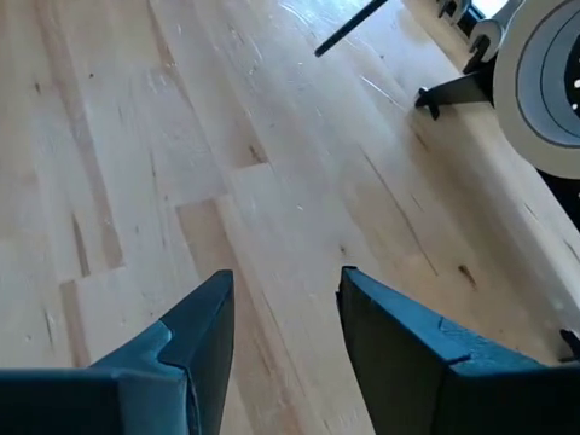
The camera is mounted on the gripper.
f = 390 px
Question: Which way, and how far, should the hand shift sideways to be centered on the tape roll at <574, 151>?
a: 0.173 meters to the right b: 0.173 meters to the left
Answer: a

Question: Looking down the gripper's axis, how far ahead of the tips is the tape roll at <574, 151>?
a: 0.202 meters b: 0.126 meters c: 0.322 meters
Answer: b

